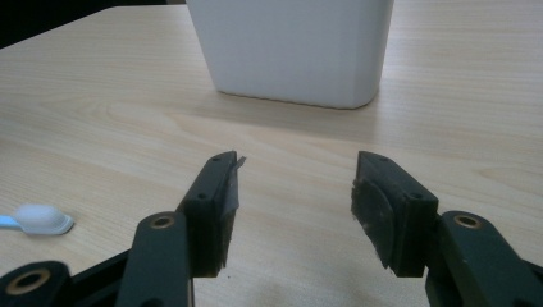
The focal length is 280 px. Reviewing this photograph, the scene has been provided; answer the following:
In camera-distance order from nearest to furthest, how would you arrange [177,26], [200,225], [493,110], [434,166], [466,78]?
[200,225] < [434,166] < [493,110] < [466,78] < [177,26]

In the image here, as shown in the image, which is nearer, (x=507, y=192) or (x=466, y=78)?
(x=507, y=192)

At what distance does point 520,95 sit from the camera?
203 millimetres

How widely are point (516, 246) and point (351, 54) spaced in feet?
0.440

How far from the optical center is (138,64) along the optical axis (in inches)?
13.10

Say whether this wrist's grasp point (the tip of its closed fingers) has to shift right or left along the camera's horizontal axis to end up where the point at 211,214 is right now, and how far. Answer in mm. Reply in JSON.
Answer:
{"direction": "left", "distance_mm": 24}

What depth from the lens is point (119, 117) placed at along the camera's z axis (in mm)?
247

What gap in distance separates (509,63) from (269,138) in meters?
0.222

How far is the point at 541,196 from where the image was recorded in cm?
13.8

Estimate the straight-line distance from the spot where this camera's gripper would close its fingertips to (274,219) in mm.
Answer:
46

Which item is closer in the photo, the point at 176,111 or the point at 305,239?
the point at 305,239

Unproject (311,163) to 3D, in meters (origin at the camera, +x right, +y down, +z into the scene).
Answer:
(0.026, 0.006, 0.177)

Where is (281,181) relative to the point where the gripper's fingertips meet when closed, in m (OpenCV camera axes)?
(-0.003, 0.010, 0.056)

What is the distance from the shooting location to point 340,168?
17.0cm

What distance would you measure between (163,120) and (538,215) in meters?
0.247

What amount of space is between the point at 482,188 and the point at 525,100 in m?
0.104

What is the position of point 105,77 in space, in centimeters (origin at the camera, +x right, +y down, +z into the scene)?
(-18.9, -8.7, 31.6)

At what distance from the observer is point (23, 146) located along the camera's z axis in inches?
9.04

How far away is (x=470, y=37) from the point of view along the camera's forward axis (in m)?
0.286

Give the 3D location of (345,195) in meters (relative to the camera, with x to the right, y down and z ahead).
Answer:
(0.041, 0.023, 0.155)

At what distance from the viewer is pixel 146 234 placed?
0.207 ft

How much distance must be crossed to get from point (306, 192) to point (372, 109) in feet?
0.313

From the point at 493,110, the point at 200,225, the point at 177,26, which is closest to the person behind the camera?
the point at 200,225

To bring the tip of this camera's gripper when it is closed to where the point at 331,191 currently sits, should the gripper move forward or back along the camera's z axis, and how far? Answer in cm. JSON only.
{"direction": "forward", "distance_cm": 4.6}

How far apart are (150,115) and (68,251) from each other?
127mm

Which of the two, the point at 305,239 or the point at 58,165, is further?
the point at 58,165

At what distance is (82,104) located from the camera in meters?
0.273
